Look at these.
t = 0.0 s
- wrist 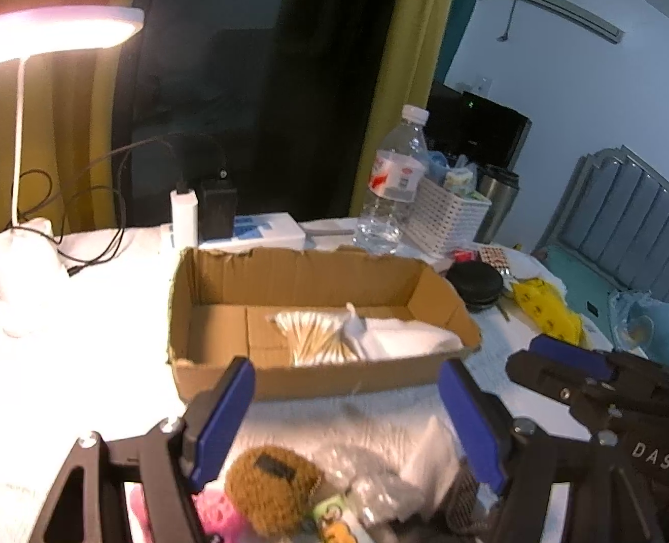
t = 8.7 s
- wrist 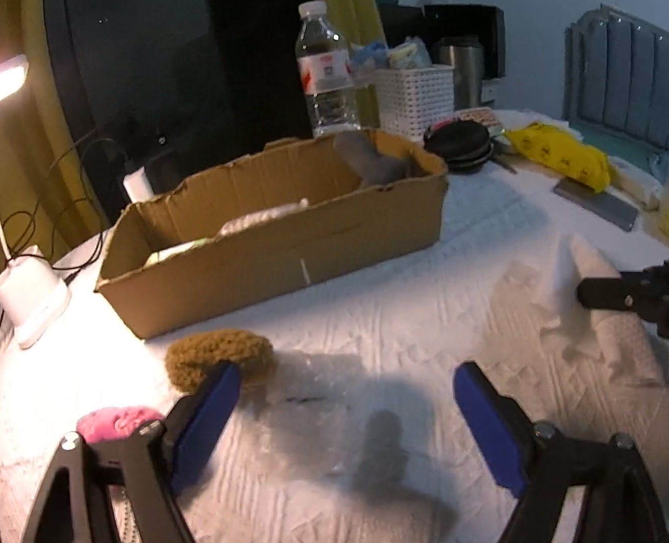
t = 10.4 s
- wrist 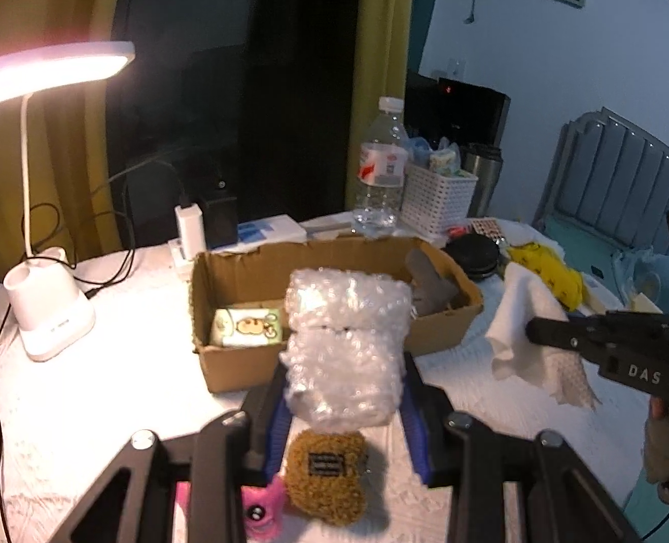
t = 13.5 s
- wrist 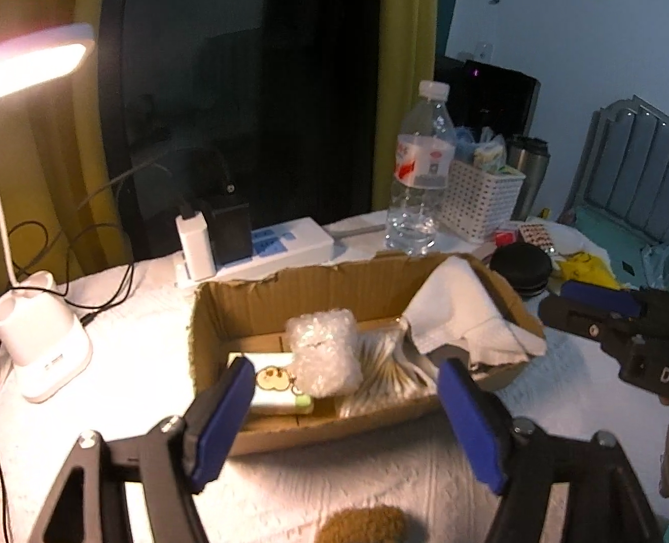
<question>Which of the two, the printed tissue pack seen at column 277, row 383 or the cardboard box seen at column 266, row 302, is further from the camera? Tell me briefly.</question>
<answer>The cardboard box, I'd say.</answer>
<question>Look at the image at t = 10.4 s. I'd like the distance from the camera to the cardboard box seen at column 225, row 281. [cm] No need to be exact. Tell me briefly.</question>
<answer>Approximately 31 centimetres.</answer>
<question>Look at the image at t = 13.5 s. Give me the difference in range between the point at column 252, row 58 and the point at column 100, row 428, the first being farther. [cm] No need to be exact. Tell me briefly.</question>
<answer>Close to 48 centimetres.</answer>
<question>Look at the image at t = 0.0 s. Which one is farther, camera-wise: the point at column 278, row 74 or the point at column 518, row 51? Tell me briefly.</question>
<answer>The point at column 518, row 51 is farther.</answer>
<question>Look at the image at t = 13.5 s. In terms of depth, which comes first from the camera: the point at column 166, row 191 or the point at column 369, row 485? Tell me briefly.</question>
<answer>The point at column 369, row 485 is the nearer one.</answer>
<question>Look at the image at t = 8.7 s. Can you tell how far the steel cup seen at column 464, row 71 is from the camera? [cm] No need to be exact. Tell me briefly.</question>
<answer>Roughly 41 centimetres from the viewpoint.</answer>
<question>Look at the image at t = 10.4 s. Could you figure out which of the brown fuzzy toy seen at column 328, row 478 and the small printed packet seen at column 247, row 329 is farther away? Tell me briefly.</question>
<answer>The small printed packet is further.</answer>
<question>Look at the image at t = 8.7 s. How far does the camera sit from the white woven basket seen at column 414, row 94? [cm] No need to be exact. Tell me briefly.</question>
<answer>About 37 centimetres from the camera.</answer>
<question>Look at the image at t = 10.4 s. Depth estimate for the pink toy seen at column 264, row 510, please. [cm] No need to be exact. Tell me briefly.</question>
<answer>14 centimetres, roughly.</answer>
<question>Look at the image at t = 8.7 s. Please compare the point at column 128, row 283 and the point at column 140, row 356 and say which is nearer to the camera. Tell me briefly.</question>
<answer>The nearer one is the point at column 128, row 283.</answer>
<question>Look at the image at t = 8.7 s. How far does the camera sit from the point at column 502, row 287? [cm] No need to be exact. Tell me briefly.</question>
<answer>About 20 centimetres from the camera.</answer>
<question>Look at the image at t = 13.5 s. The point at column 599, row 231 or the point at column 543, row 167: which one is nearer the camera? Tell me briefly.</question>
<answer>The point at column 543, row 167 is nearer the lens.</answer>
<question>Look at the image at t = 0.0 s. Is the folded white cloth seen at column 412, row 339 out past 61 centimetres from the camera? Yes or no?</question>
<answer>no</answer>
